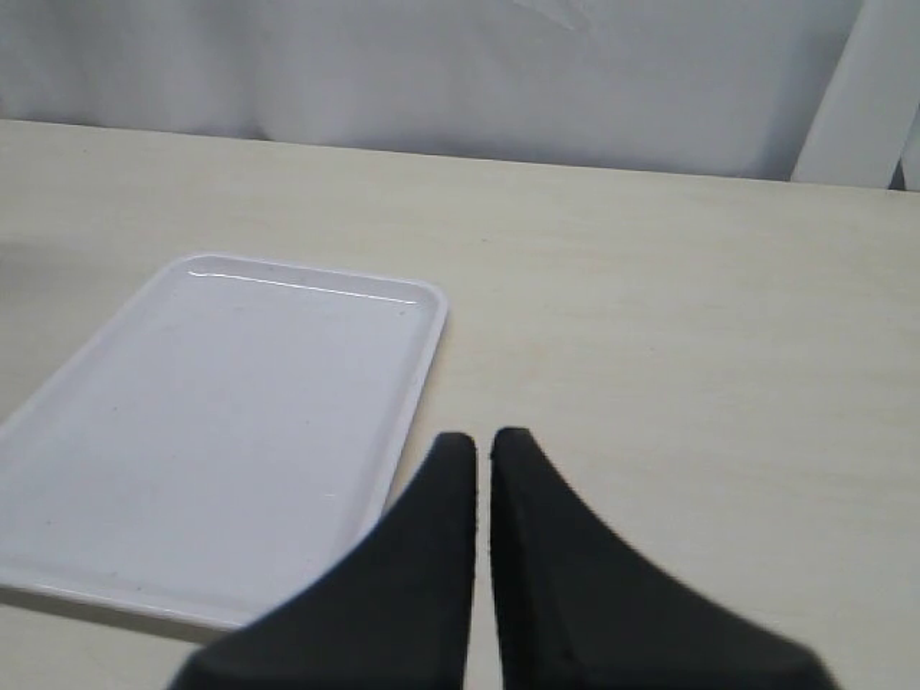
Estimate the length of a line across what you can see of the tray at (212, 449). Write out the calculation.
True size ~ 20.0 cm
Edges: (29, 400), (395, 469)
Apparent size = sqrt((395 - 29)**2 + (469 - 400)**2) = 372 px
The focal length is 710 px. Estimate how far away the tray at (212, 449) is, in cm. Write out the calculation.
Distance = focal length * true size / apparent size = 710 * 20.0 / 372 = 38.2 cm
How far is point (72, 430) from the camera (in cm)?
37.1
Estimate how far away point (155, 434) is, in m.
0.37
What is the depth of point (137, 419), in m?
0.38
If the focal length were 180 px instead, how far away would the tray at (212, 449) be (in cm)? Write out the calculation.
Distance = focal length * true size / apparent size = 180 * 20.0 / 372 = 9.7 cm
